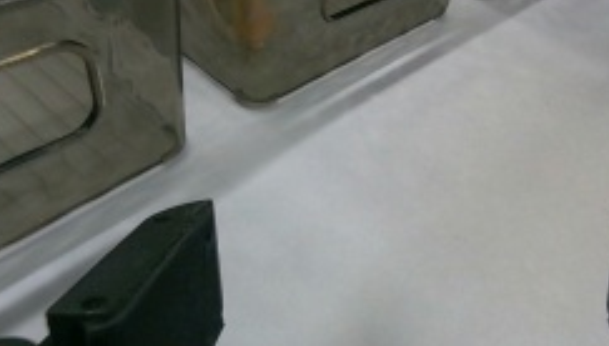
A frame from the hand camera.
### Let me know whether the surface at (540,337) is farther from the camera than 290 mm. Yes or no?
no

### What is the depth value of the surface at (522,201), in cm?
around 21.2 cm

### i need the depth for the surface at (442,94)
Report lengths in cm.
around 25.7 cm

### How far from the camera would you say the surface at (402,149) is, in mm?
around 226 mm

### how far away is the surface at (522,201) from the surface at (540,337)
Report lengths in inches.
around 2.4 in

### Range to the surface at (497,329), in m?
around 0.170 m

